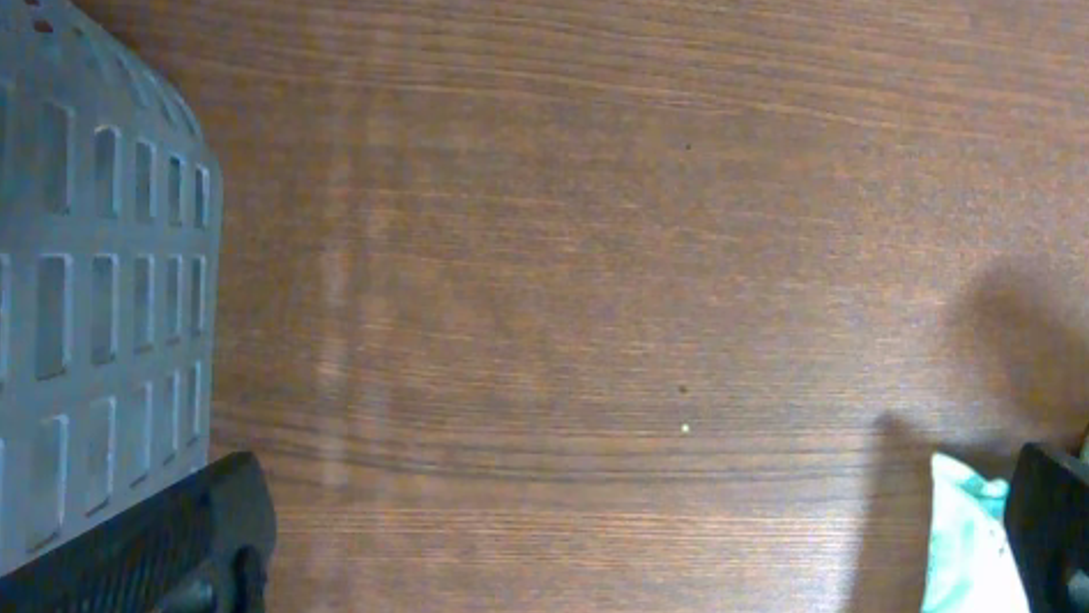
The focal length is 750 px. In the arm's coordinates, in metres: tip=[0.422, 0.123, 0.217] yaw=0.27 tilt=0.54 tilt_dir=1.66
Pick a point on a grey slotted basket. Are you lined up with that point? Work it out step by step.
Grey slotted basket: at (61, 167)
Where the gripper would land: (581, 345)
Gap right in the image ≈ -0.131 m
Gap up in the image ≈ 0.052 m
Image right, in the arm's axes = (cos(yaw), sin(yaw)) = (cos(0.27), sin(0.27)) = (0.964, 0.267)
Image up, in the arm's axes = (-sin(yaw), cos(yaw)) = (-0.267, 0.964)
Move = gap right · image right + gap up · image up = -0.131 · (0.964, 0.267) + 0.052 · (-0.267, 0.964) = (-0.140, 0.015) m
New position = tip + move = (0.422, 0.123) + (-0.140, 0.015) = (0.282, 0.138) m
Length of the move = √((-0.140)² + 0.015²) = 0.141 m
Lined up (within 0.02 m)? 0.141 ≥ 0.02, so no
